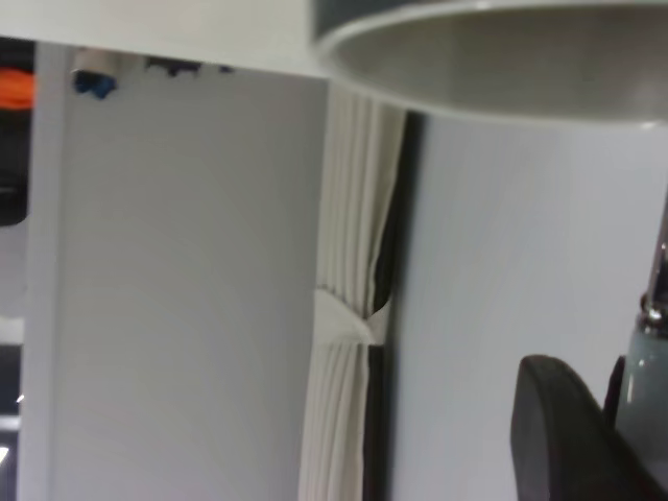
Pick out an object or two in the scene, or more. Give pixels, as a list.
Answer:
- spoon [650,355]

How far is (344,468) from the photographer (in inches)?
49.34

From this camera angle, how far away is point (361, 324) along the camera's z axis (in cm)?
122.0

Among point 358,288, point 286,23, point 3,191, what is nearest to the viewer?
point 286,23

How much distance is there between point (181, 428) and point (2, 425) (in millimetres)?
4094

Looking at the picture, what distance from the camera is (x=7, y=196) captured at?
120.40 inches

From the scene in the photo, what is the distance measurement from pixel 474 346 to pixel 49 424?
973 millimetres

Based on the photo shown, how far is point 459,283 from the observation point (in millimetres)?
951

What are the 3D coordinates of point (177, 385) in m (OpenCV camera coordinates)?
(-0.365, 0.286, 1.441)

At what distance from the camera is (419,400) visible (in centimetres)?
109.5

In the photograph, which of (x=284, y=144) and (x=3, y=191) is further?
(x=3, y=191)

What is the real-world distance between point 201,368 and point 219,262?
0.245m

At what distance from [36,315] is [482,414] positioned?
3.224 feet

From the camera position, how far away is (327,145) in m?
1.305

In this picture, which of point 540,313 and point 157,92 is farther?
point 157,92

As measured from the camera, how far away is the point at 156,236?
141.5cm

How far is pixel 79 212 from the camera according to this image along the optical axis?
138.0cm

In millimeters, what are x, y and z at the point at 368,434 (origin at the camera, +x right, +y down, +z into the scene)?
(55, 344, 1248)
